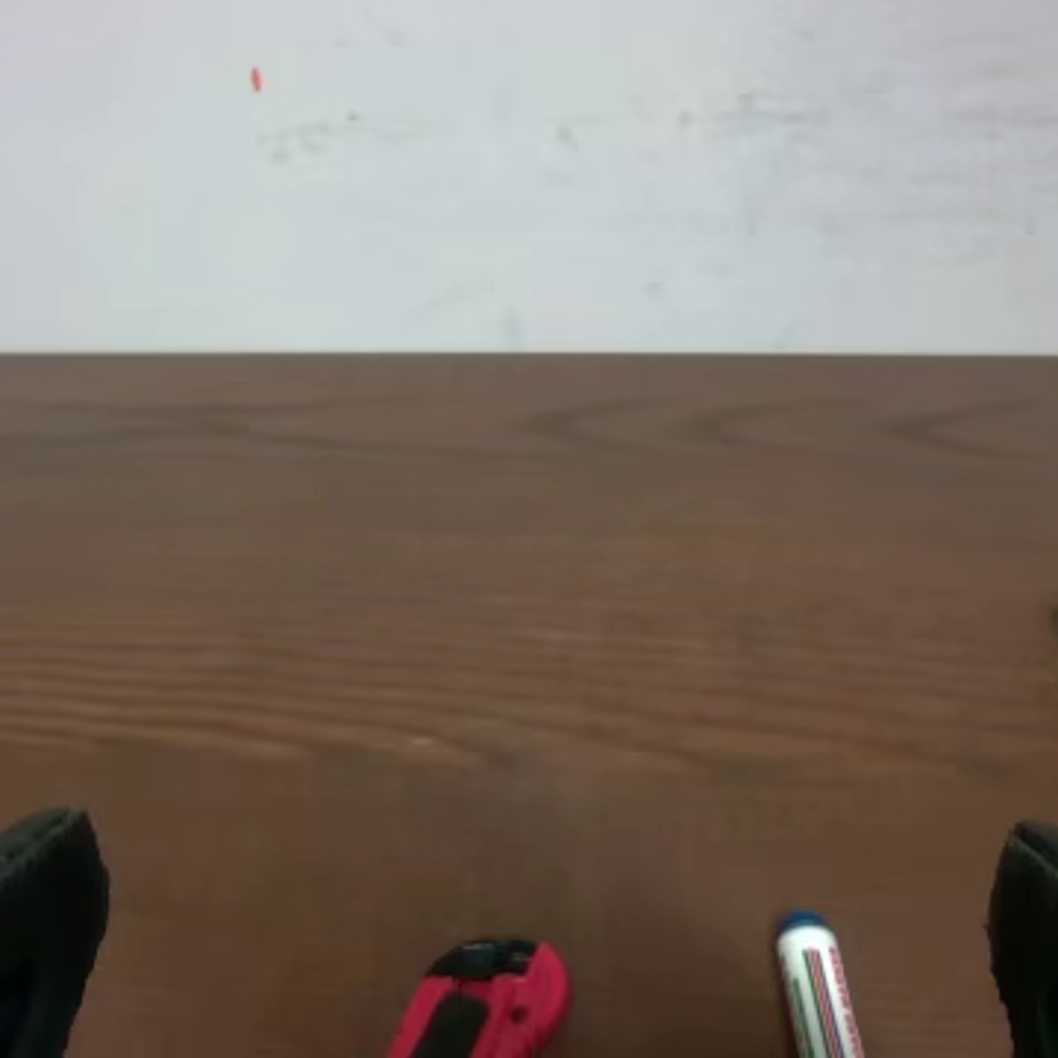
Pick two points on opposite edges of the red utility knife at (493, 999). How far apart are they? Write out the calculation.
Real span ≈ 4.0 cm
Endpoints: (412, 999), (568, 999)
Span in pixels = 568 − 412 = 156 px
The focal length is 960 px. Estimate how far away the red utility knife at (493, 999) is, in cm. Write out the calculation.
Distance from the camera = focal length × real span ÷ span in pixels = 960 × 4.0 ÷ 156 = 24.6 cm
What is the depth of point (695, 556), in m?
0.422
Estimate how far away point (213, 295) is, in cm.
59.5
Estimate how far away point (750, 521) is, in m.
0.443
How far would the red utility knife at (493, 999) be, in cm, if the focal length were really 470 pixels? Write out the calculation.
Distance from the camera = focal length × real span ÷ span in pixels = 470 × 4.0 ÷ 156 = 12.1 cm
